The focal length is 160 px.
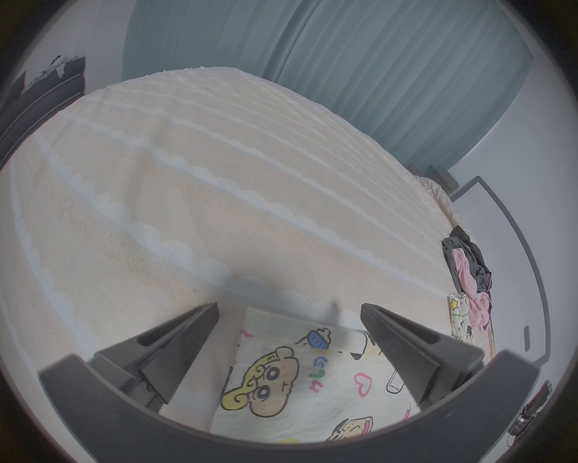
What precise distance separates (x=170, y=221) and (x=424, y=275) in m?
0.357

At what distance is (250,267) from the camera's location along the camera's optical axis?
10.6 centimetres

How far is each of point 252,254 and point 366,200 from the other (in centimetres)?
22.6

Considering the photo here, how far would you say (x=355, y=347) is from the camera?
0.324 feet

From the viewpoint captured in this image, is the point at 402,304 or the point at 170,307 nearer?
the point at 170,307

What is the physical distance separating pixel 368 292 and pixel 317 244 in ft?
0.237

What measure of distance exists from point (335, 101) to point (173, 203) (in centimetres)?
122.4

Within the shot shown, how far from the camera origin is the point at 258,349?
0.247ft

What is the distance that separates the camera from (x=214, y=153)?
153 mm

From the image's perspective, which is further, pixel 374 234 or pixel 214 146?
pixel 374 234

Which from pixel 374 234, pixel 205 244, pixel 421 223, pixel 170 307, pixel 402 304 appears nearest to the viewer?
pixel 170 307

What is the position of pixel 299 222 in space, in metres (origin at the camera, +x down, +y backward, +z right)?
(-0.008, -0.150, 0.012)

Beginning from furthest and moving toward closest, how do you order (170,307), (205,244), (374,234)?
1. (374,234)
2. (205,244)
3. (170,307)

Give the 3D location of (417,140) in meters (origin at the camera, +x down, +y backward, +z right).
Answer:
(-0.730, -0.918, 1.051)

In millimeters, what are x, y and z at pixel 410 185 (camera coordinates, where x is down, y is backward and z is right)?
(-206, -580, 557)

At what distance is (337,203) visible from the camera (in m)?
0.200

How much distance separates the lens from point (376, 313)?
2.91 inches

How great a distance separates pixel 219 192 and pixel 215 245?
2.04 inches

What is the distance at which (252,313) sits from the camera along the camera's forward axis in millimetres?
86

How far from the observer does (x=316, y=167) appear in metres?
0.232

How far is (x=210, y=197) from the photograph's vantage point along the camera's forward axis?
12.2 centimetres

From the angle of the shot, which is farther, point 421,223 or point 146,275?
point 421,223

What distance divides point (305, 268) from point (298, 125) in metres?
0.344
